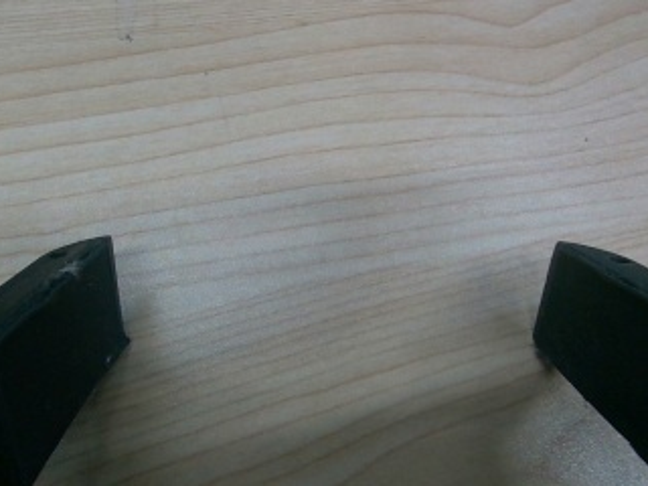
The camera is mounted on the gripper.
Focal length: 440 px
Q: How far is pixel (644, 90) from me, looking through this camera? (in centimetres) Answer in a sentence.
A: Relative to the camera, pixel (644, 90) sits at a depth of 14.5 cm.
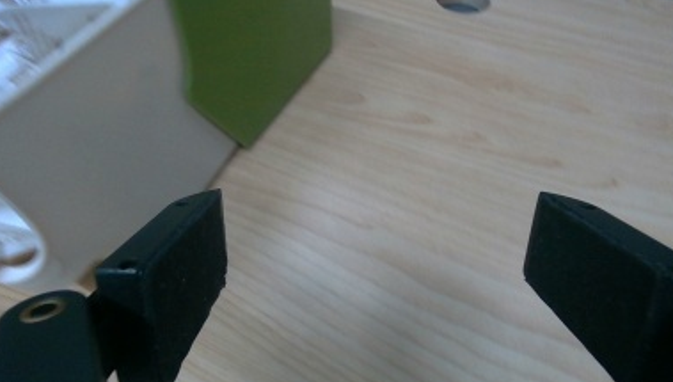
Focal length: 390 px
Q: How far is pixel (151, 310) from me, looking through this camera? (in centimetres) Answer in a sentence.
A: Relative to the camera, pixel (151, 310) sits at a depth of 6.3 cm.
